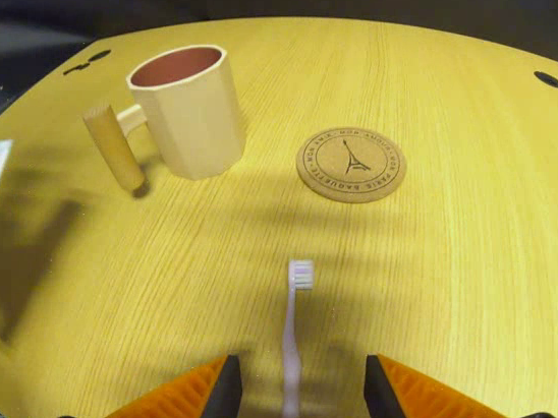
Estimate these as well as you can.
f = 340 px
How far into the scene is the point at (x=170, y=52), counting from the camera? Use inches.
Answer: ~8.9 in
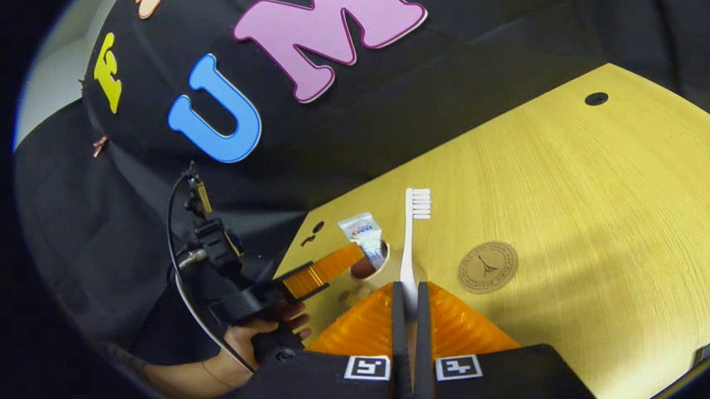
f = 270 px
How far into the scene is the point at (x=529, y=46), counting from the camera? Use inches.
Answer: ~15.2 in
